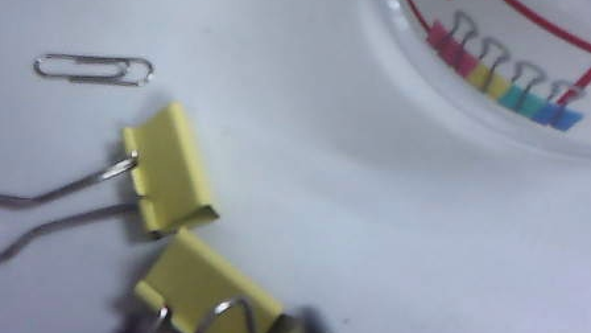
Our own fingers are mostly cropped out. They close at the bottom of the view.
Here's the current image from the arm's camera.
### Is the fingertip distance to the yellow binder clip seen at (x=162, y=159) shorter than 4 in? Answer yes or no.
Yes

